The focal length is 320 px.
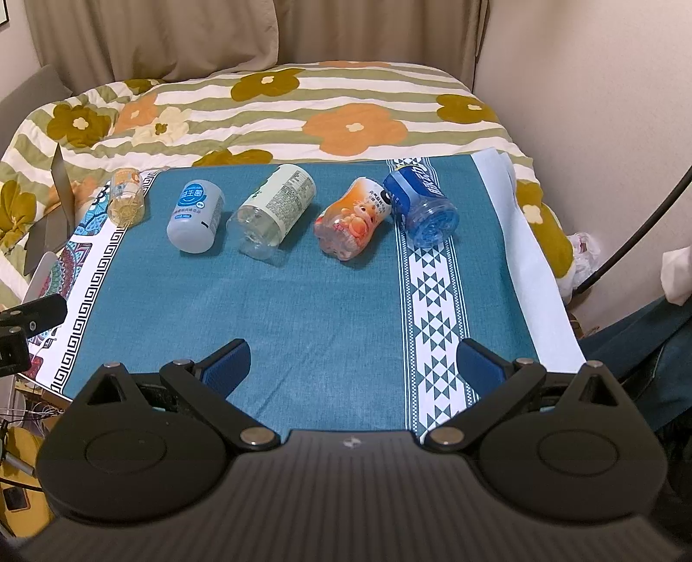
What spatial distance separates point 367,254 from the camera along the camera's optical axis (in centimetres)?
37.1

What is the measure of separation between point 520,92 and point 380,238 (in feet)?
3.17

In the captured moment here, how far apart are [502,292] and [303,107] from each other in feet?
2.80

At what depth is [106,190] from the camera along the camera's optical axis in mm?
455

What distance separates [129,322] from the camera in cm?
31.5

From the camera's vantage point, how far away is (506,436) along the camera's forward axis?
0.05 m

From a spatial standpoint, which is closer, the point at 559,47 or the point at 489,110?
the point at 559,47

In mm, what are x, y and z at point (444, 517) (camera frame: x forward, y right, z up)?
(36, 14, -37)

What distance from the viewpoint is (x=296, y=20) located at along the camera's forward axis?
108.8 cm

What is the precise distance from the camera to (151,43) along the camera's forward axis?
1.05 metres

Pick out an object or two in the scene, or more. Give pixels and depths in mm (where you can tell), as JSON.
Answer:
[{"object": "round blue label", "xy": [192, 194], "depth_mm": 348}, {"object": "teal woven cloth", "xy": [329, 303], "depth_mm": 336}, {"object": "pale green label", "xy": [273, 212], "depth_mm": 333}, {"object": "orange cartoon-printed cup", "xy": [350, 225], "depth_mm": 327}, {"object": "blue transparent cup", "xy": [422, 203]}]

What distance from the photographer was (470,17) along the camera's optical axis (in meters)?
1.00

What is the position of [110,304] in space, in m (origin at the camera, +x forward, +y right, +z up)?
(0.328, -0.307, -0.045)

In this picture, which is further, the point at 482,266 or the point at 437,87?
the point at 437,87

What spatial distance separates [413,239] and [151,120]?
1156 millimetres

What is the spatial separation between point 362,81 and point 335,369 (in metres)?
1.04

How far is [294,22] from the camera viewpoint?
3.594 feet

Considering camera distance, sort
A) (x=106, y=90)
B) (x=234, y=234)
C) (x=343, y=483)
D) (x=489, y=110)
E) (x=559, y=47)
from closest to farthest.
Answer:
(x=343, y=483) < (x=234, y=234) < (x=559, y=47) < (x=489, y=110) < (x=106, y=90)
